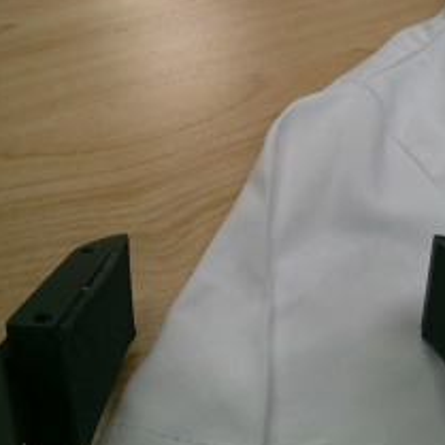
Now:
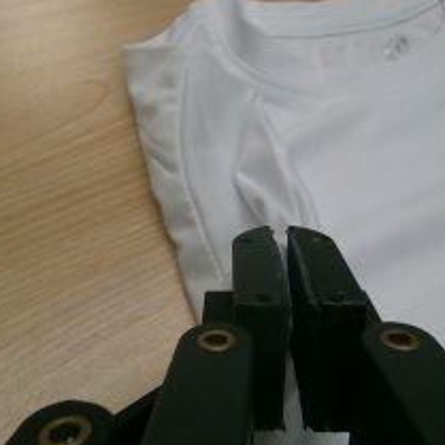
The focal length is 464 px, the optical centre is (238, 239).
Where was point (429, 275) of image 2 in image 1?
out of view
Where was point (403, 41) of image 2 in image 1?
out of view
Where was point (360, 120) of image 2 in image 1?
out of view
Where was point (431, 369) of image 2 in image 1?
on the gripper
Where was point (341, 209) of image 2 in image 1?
out of view
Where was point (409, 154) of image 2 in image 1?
out of view
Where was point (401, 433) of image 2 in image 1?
on the gripper
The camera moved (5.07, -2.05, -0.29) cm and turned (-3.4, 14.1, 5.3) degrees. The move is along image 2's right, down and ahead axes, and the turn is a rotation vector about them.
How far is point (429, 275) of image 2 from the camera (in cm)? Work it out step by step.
Match in image 1: out of view, so can't triangulate
Estimated depth: about 15.0 cm
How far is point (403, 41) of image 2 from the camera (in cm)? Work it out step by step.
Match in image 1: out of view, so can't triangulate
Estimated depth: about 20.9 cm
